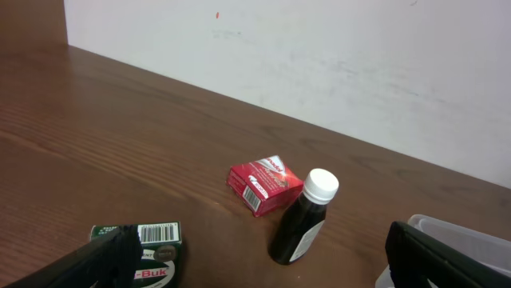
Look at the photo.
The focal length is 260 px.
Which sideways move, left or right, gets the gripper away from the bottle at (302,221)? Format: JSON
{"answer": "left"}
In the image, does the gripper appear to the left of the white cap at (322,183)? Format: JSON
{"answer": true}
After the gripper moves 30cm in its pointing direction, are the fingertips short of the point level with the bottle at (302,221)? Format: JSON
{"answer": false}
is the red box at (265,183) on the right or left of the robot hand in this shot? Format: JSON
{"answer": "right"}
